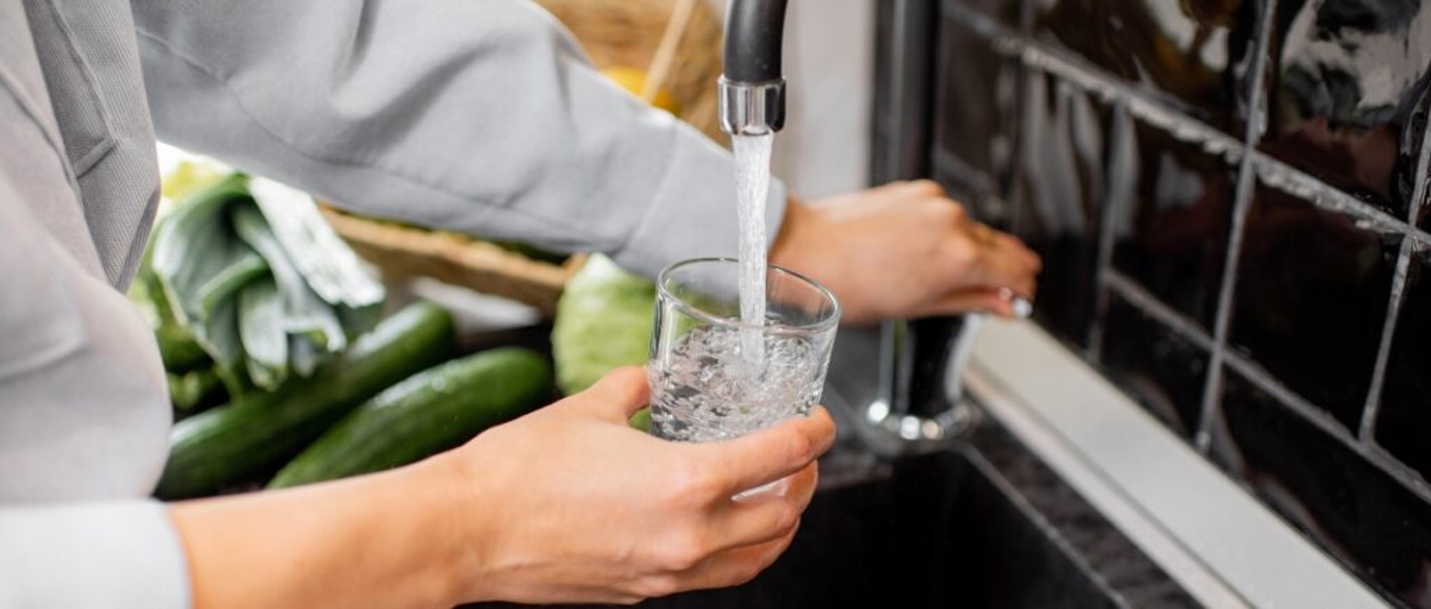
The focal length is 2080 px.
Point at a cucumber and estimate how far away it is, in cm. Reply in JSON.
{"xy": [299, 407], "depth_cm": 116.5}
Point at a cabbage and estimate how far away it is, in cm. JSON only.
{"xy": [601, 323], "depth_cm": 113.5}
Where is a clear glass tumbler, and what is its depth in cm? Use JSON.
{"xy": [720, 359], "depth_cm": 87.3}
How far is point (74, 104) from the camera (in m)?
0.871
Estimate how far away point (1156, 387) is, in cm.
110.5
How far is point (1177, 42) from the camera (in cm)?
103.3
